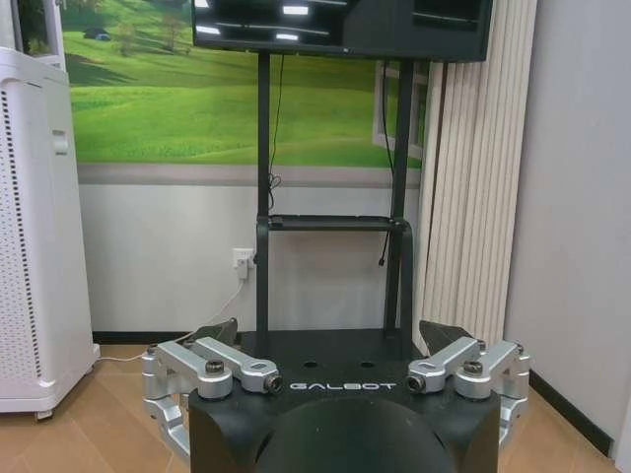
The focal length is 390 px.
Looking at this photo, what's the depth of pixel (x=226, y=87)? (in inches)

It's roughly 57.9 inches from the lens.

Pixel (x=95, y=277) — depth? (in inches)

Roughly 62.6 inches from the viewpoint.

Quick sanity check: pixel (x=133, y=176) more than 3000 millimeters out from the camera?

Nope

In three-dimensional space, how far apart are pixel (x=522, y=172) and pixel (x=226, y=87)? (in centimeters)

Close to 119.0 centimeters.

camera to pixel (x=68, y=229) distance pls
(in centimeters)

That's 122.2 centimeters.

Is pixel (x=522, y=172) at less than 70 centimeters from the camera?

Nope

